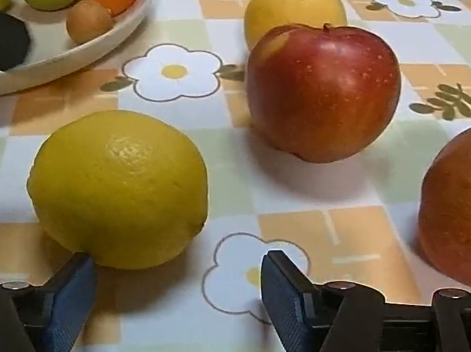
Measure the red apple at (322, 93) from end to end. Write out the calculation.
True size ≈ 5.6 cm
Edges: (320, 162), (324, 27)
Size in the image = √((324 − 320)² + (162 − 27)²) = 135 px
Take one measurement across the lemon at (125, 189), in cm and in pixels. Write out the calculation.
True size ≈ 6.0 cm
Edges: (37, 153), (204, 222)
Size in the image = √((204 − 37)² + (222 − 153)²) = 181 px
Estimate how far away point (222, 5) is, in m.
0.34
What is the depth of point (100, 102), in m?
0.26
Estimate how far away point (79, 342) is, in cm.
16.1
